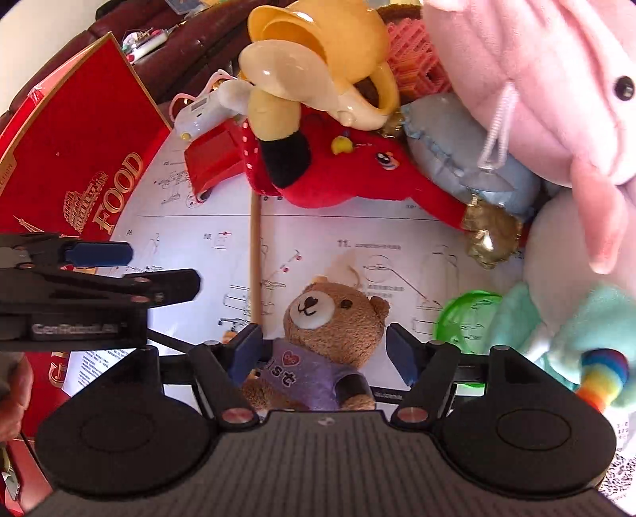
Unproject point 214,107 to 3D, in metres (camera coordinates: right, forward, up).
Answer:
(-0.138, 0.315, 0.187)

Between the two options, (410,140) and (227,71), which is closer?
(410,140)

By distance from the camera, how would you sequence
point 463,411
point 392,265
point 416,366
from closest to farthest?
point 463,411, point 416,366, point 392,265

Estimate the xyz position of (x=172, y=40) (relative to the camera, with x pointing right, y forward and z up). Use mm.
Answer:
(-826, 1114, 1173)

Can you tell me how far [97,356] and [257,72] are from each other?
1.038 feet

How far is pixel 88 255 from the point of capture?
0.163 m

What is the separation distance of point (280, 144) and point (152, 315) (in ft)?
0.656

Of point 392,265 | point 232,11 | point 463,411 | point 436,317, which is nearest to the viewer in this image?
point 463,411

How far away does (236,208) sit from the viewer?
0.276m

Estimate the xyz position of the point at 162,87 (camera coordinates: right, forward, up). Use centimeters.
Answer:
(-73.5, 102.2, 76.8)

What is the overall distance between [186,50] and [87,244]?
57.56 inches

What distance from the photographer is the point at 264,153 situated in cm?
18.9

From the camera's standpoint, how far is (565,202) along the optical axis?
0.120 meters

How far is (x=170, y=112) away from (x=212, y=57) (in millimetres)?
1289

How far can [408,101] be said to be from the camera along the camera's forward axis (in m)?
0.191

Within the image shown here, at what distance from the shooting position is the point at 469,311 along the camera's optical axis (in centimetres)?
17.4

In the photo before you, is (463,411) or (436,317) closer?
(463,411)

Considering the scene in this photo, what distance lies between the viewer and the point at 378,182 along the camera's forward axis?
0.553ft

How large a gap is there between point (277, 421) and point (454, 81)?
0.476 ft

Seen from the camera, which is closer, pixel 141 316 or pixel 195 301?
pixel 141 316

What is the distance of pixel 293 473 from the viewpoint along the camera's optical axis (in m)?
0.041

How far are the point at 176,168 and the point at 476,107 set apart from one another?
355 millimetres

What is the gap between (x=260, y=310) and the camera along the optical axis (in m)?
0.219
